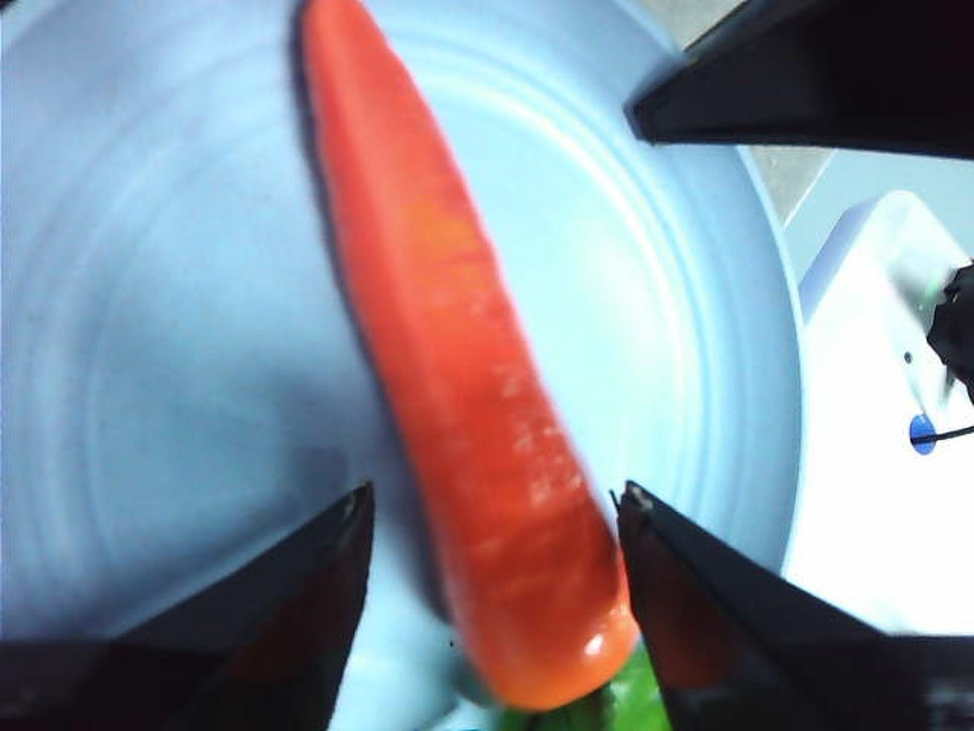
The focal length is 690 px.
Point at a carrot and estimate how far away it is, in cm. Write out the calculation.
Location: (528, 562)
Endpoints: (378, 371), (520, 325)
Apparent span = √((520 − 378)² + (371 − 325)²) = 149 px
Physical span ≈ 3.1 cm
Distance = focal length × physical span / apparent span = 690 × 3.1 / 149 = 14.4 cm
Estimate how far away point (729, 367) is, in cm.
20.9
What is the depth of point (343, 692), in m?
0.153
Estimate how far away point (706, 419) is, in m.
0.206
